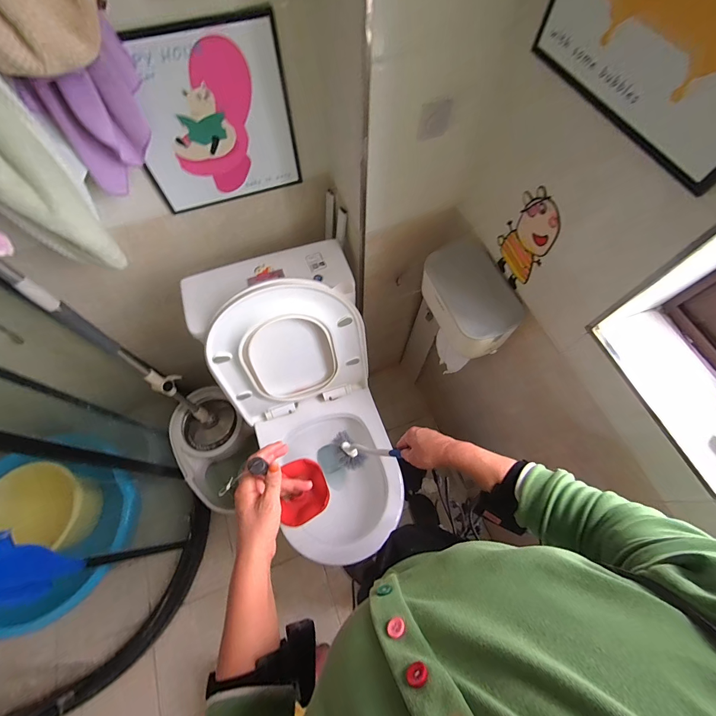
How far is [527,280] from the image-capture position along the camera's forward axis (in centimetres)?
61.1

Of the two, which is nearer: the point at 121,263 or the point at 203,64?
the point at 203,64

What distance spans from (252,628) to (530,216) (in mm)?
694

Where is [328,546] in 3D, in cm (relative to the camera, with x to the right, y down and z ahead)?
(-8.0, 51.6, 90.3)

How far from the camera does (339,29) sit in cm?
56.4

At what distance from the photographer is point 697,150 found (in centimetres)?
31.8

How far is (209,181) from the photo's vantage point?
0.70 m

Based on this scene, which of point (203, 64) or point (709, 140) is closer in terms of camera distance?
point (709, 140)

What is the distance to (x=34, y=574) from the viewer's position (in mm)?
552

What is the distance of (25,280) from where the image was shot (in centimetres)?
64.0

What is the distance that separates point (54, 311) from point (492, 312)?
2.955 feet

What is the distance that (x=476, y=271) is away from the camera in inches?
25.35

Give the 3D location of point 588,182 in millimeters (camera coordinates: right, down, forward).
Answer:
(312, -238, 446)

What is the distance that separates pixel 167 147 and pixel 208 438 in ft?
3.21

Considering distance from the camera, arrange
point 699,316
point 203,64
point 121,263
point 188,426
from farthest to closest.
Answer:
point 188,426 → point 121,263 → point 203,64 → point 699,316

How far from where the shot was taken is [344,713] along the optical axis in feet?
0.65

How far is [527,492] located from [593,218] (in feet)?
1.26

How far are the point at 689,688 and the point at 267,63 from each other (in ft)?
2.73

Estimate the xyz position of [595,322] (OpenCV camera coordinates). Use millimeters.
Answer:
(361, -54, 499)

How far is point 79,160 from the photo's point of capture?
1.802 ft

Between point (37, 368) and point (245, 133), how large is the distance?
0.91 meters

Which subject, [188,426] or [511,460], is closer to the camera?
[511,460]

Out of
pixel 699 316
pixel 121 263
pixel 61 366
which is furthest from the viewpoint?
pixel 61 366
